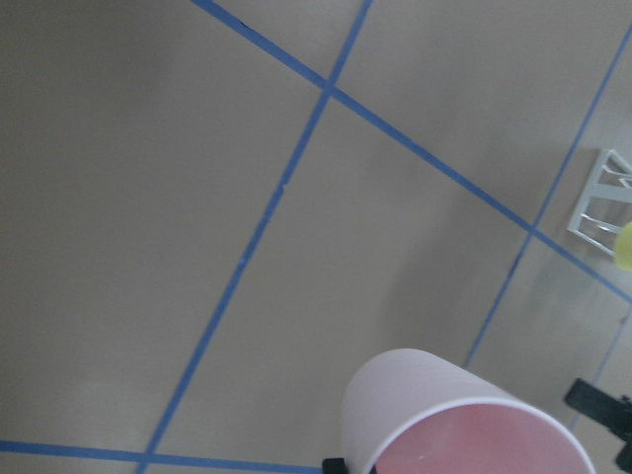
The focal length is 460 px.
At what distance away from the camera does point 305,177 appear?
1.475ft

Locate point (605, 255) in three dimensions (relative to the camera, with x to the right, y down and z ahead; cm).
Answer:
(49.1, 2.6, 77.7)

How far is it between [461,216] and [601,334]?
1.579ft

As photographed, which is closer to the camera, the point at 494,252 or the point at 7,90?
the point at 7,90

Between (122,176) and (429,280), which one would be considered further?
(429,280)

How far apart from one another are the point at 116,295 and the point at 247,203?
138 mm

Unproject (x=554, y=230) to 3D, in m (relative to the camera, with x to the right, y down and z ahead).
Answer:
(0.354, -0.014, 0.682)

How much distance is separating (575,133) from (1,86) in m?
0.674

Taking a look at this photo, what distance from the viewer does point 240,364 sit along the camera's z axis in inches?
18.30

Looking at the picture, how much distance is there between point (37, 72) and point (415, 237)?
15.79 inches

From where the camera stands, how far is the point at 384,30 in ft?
1.489

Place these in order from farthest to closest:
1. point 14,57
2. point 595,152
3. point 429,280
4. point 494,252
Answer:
point 595,152 → point 494,252 → point 429,280 → point 14,57

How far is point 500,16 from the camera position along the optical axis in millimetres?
525

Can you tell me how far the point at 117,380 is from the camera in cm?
40.5

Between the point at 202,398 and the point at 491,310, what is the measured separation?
0.417 meters

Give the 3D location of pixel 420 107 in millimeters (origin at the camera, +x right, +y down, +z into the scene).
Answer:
(113, -144, 499)

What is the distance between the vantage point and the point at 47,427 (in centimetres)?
38.5

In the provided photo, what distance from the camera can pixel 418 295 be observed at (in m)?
0.570

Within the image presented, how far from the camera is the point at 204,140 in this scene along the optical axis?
39.2cm

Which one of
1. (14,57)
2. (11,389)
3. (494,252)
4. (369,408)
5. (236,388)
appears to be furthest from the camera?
(494,252)

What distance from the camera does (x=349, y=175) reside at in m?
0.475

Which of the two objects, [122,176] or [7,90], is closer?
[7,90]

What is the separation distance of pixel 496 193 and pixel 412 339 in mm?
218
